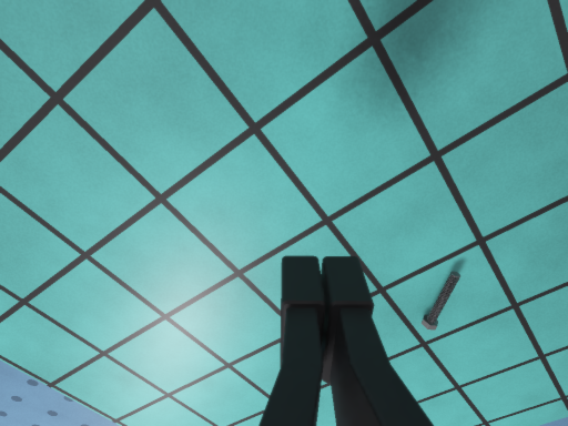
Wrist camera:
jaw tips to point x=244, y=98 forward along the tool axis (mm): 42
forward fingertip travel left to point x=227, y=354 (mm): 45
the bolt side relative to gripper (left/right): right
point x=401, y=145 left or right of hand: right
